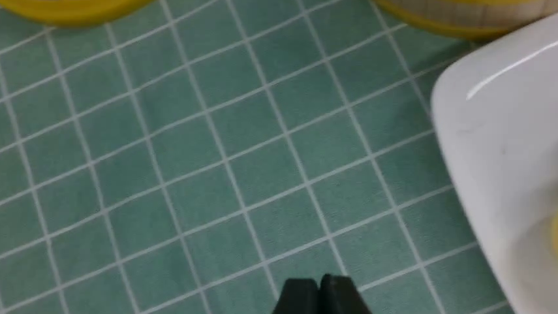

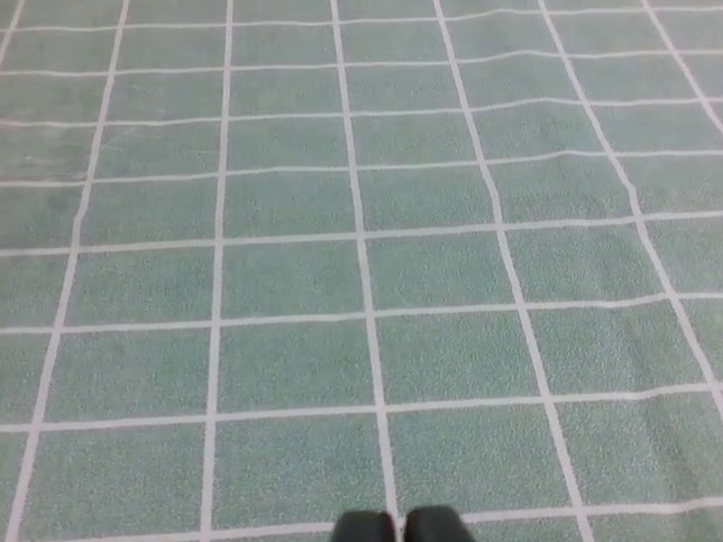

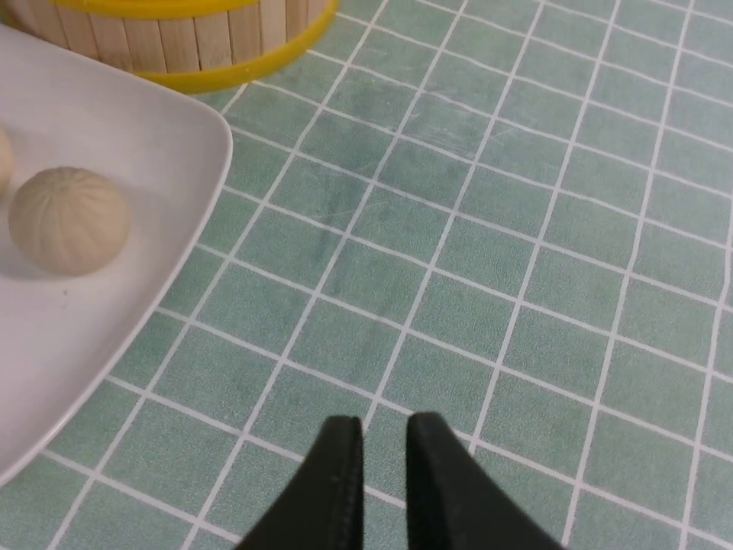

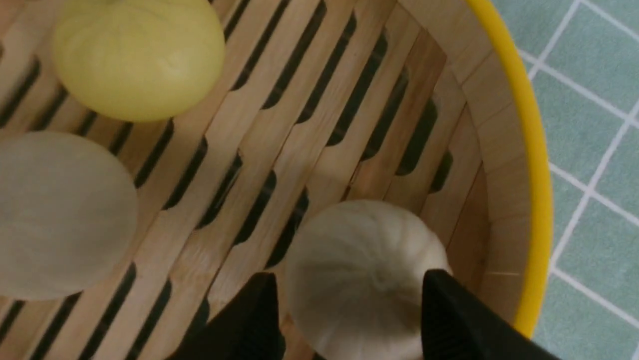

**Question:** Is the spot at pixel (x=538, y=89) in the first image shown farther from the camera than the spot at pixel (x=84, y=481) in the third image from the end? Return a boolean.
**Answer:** True

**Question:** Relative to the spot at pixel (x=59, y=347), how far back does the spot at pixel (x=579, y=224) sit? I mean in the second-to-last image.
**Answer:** 7.5 cm.

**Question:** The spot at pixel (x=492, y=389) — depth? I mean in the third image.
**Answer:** 33.3 cm.

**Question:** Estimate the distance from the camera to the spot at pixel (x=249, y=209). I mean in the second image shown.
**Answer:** 36.6 cm.

